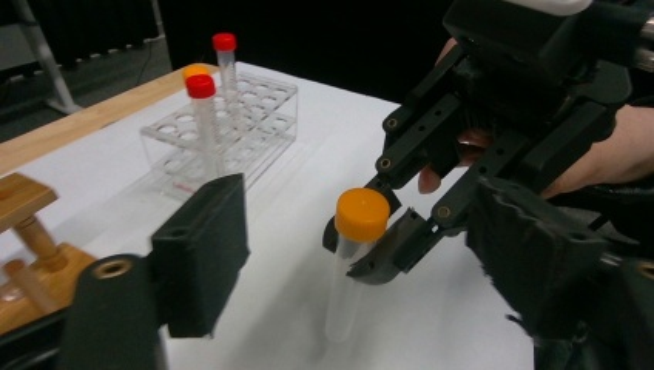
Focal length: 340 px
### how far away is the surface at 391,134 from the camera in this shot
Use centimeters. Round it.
17cm.

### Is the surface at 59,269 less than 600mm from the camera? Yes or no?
Yes.

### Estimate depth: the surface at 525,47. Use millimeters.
114mm.

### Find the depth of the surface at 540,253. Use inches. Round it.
3in.

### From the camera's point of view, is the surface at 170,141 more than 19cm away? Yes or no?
Yes.

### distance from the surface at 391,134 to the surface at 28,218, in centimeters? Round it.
23cm.

